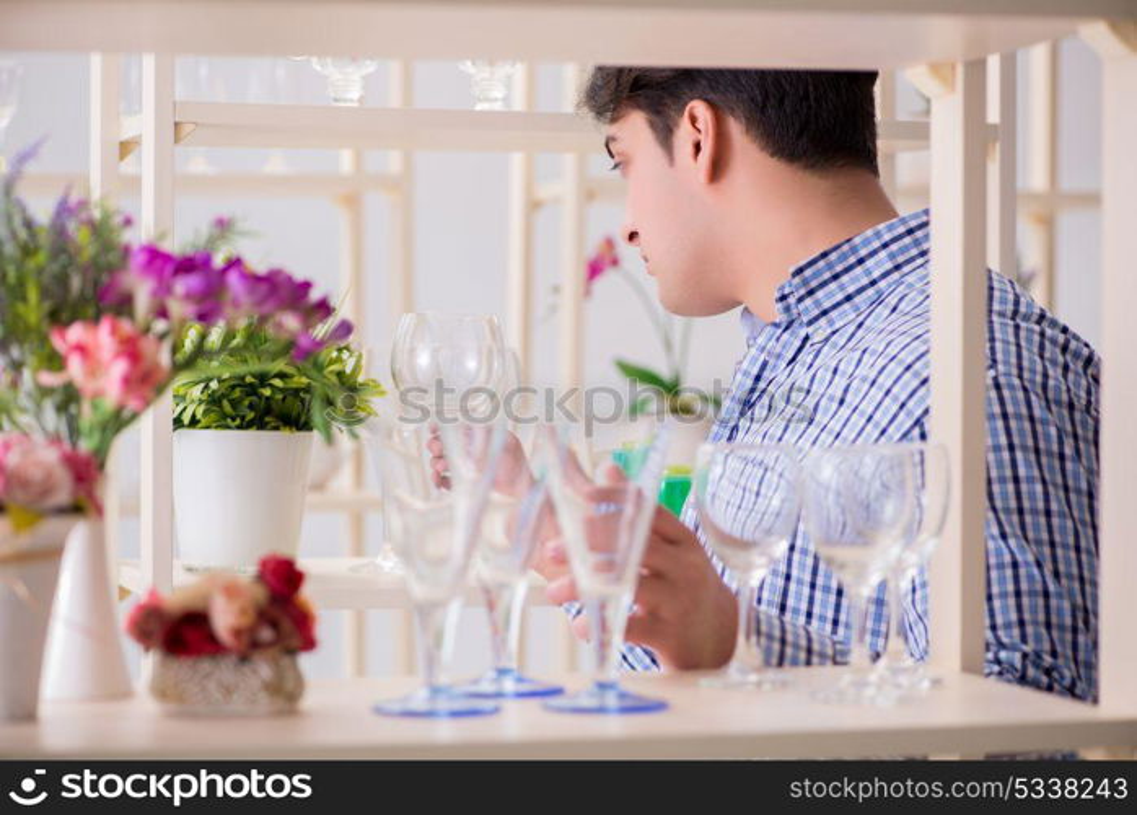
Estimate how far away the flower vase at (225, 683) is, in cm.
203.0
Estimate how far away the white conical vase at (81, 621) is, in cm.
209.9
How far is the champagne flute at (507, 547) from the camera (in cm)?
206.5
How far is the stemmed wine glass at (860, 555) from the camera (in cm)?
211.1
